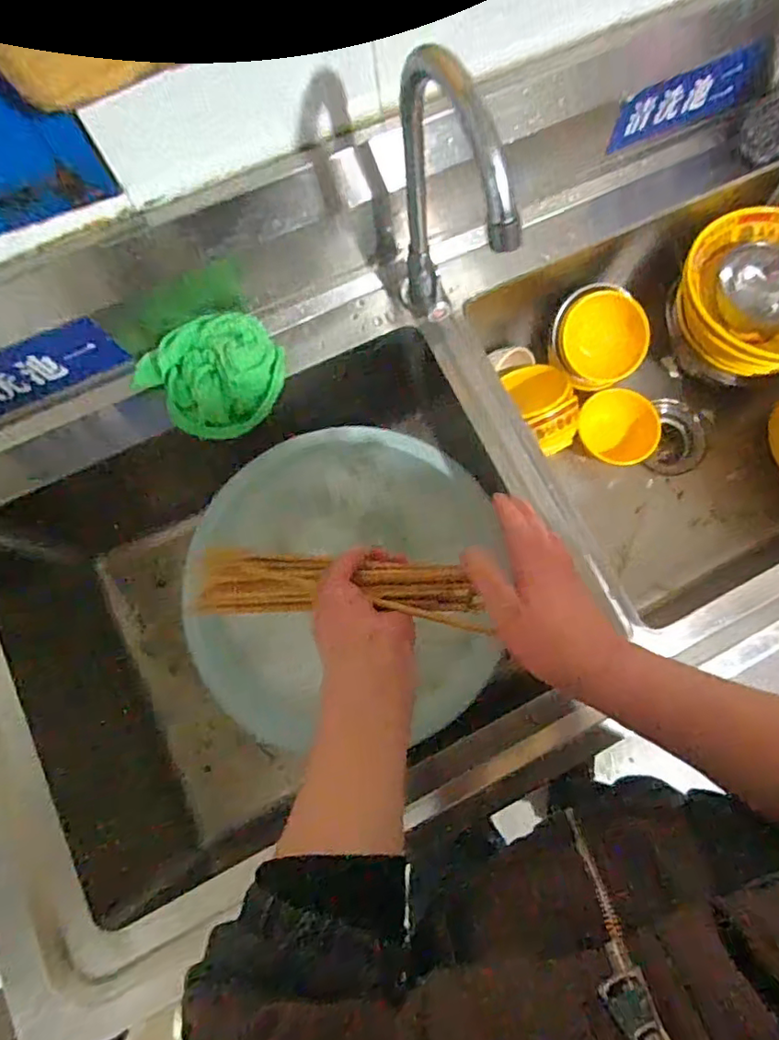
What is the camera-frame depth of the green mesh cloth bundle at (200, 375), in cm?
60.1
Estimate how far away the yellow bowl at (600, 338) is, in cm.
77.4
